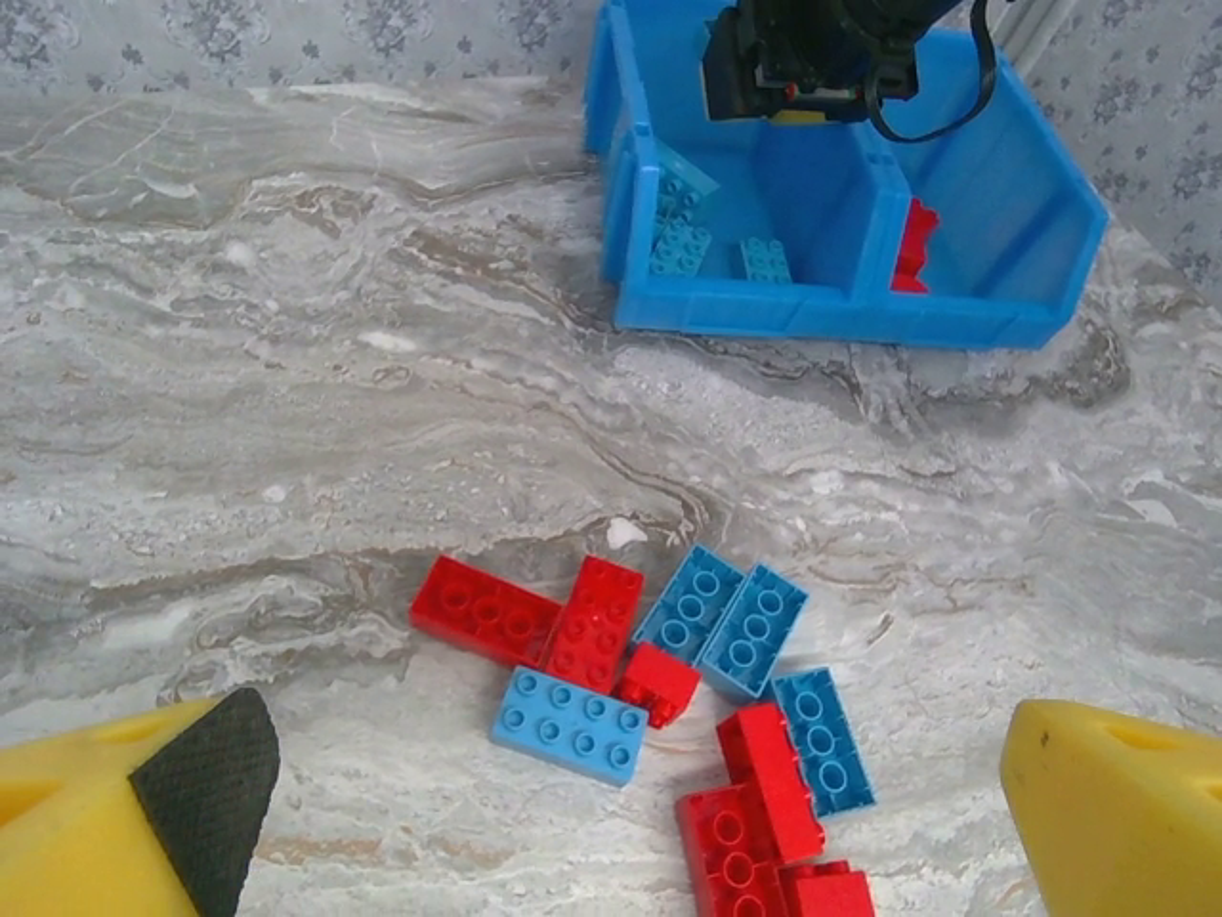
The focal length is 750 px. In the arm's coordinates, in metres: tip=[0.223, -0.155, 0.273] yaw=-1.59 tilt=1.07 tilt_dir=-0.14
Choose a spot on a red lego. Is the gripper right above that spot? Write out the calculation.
Red lego: pixel (659, 682)
Going straight down, the gripper lands at: (498, 902)
Error right in the picture ≈ 0.061 m
Error up in the picture ≈ 0.084 m
Picture right, in the arm's axes = (cos(yaw), sin(yaw)) = (cos(-1.59), sin(-1.59)) = (-0.019, -1.000)
Picture up, in the arm's axes = (-sin(yaw), cos(yaw)) = (1.000, -0.019)
Move = error right × picture right + error up × picture up = 0.061 × (-0.019, -1.000) + 0.084 × (1.000, -0.019) = (0.083, -0.063) m
Target = tip + move = (0.223, -0.155) + (0.083, -0.063) = (0.306, -0.218) m
Distance to move = √(0.083² + (-0.063)²) = 0.104 m
Lined up (within 0.02 m)? 0.104 ≥ 0.02, so no
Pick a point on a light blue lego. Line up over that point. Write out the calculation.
Light blue lego: pixel (701, 587)
Going straight down, the gripper lands at: (498, 902)
Error right in the picture ≈ 0.088 m
Error up in the picture ≈ 0.141 m
Picture right, in the arm's axes = (cos(yaw), sin(yaw)) = (cos(-1.59), sin(-1.59)) = (-0.019, -1.000)
Picture up, in the arm's axes = (-sin(yaw), cos(yaw)) = (1.000, -0.019)
Move = error right × picture right + error up × picture up = 0.088 × (-0.019, -1.000) + 0.141 × (1.000, -0.019) = (0.139, -0.091) m
Target = tip + move = (0.223, -0.155) + (0.139, -0.091) = (0.362, -0.246) m
Distance to move = √(0.139² + (-0.091)²) = 0.166 m
Already lined up (within 0.02 m)? 0.166 ≥ 0.02, so no
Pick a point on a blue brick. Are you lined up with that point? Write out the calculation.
Blue brick: pixel (554, 721)
Going straight down, the gripper lands at: (498, 902)
Error right in the picture ≈ 0.017 m
Error up in the picture ≈ 0.067 m
Picture right, in the arm's axes = (cos(yaw), sin(yaw)) = (cos(-1.59), sin(-1.59)) = (-0.019, -1.000)
Picture up, in the arm's axes = (-sin(yaw), cos(yaw)) = (1.000, -0.019)
Move = error right × picture right + error up × picture up = 0.017 × (-0.019, -1.000) + 0.067 × (1.000, -0.019) = (0.067, -0.018) m
Target = tip + move = (0.223, -0.155) + (0.067, -0.018) = (0.290, -0.173) m
Distance to move = √(0.067² + (-0.018)²) = 0.069 m
Lined up (within 0.02 m)? 0.069 ≥ 0.02, so no
